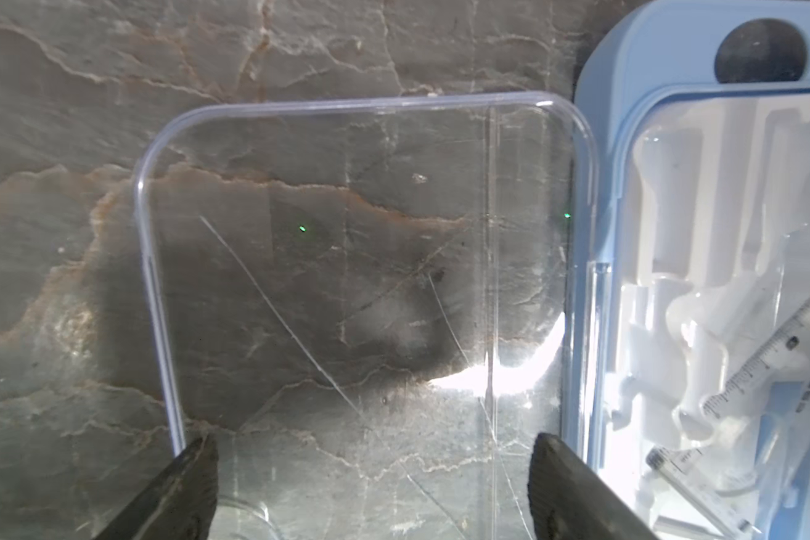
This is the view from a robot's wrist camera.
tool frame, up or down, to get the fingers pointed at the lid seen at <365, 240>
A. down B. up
B. up
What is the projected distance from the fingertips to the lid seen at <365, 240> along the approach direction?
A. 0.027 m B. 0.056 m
A. 0.027 m
